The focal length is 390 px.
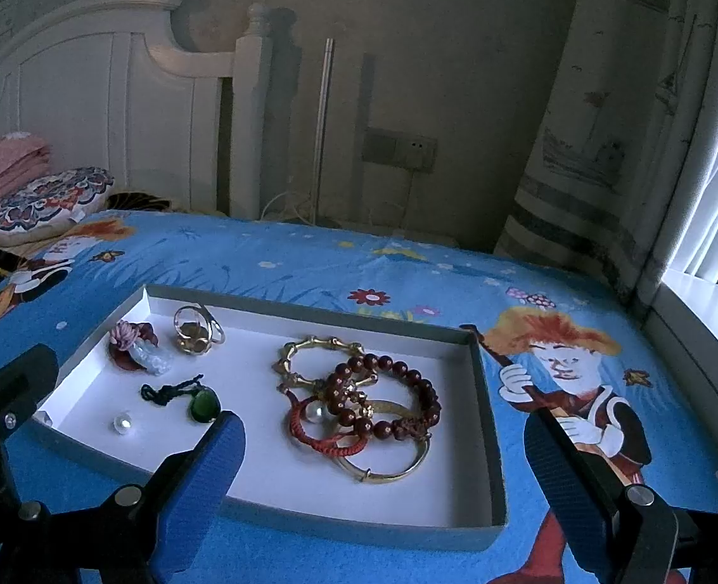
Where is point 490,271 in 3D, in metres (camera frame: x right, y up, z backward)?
(0.170, 0.027, -0.489)

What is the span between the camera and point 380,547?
175mm

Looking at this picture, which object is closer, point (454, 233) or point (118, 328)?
point (118, 328)

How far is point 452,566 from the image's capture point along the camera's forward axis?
6.54 inches

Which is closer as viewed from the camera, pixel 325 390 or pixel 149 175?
pixel 325 390

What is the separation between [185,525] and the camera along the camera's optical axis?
6.8 cm

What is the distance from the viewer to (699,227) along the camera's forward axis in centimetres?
38.0

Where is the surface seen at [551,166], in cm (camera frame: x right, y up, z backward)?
(34.4, 23.3, -62.3)

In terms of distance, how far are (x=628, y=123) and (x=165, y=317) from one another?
2.376 ft

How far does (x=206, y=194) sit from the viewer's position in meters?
1.011

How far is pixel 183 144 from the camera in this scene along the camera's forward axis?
95.0cm

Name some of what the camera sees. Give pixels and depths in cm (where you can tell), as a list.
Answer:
- pearl [121,421]: 21.9 cm
- shallow tray [333,518]

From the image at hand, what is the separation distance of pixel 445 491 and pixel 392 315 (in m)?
0.194

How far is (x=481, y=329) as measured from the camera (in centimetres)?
37.1

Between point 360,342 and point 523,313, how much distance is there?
0.201 metres

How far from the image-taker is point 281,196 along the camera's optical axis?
3.287ft

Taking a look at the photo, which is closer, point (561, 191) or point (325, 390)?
point (325, 390)

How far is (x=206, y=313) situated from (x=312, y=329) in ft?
0.284
